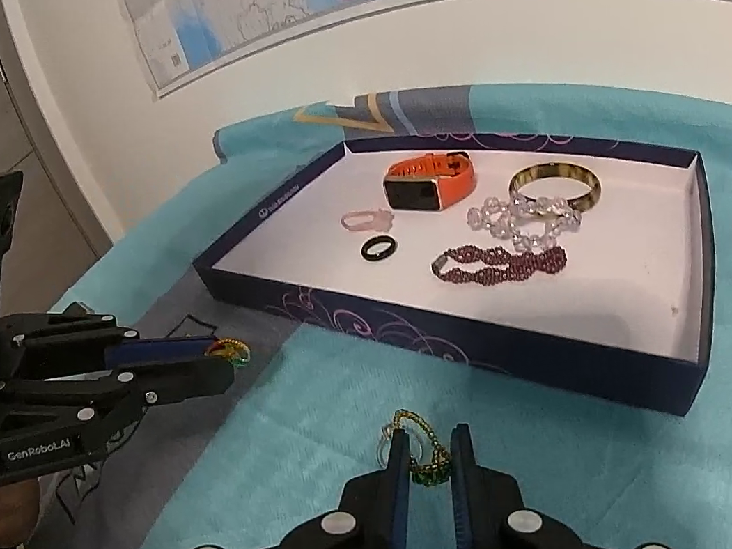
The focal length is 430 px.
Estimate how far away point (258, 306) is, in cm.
24.7
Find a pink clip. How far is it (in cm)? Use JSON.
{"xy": [375, 220], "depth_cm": 27.7}
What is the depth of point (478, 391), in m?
0.18
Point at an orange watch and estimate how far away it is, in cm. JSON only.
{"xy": [433, 180], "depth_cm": 26.4}
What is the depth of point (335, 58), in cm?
40.4
